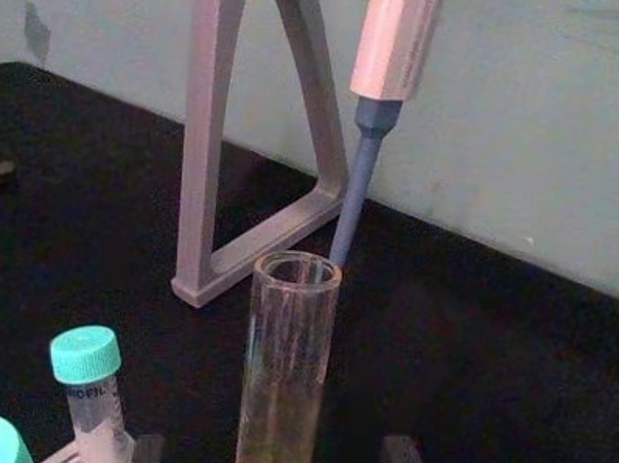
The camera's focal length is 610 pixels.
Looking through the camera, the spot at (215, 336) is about 36.4 cm away.
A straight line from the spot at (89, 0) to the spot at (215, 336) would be 44.3 cm long.
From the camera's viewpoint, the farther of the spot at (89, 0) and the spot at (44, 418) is the spot at (89, 0).
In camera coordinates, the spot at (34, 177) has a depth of 52.6 cm.
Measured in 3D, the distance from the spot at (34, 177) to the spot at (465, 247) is 36.7 cm.
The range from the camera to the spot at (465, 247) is 43.6 cm.
